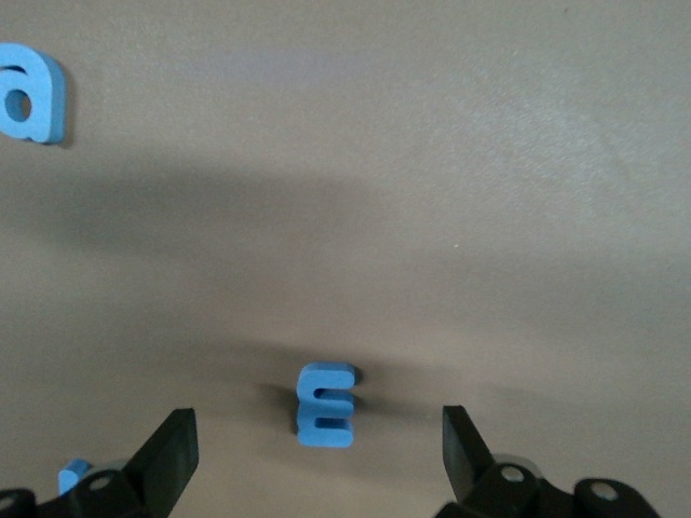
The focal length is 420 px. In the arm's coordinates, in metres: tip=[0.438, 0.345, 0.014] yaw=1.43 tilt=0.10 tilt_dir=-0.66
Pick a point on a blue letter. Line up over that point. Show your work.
Blue letter: at (29, 75)
Going straight down, the gripper lands at: (323, 398)
Offset right in the image ≈ -0.105 m
Offset up in the image ≈ 0.129 m
Image right, in the arm's axes = (cos(yaw), sin(yaw)) = (cos(1.43), sin(1.43)) = (0.140, 0.990)
Image up, in the arm's axes = (-sin(yaw), cos(yaw)) = (-0.990, 0.140)
Move = offset right · image right + offset up · image up = -0.105 · (0.140, 0.990) + 0.129 · (-0.990, 0.140) = (-0.142, -0.086) m
Target = tip + move = (0.438, 0.345) + (-0.142, -0.086) = (0.296, 0.259) m
Length of the move = √((-0.142)² + (-0.086)²) = 0.166 m
Already lined up (within 0.02 m)? 0.166 ≥ 0.02, so no
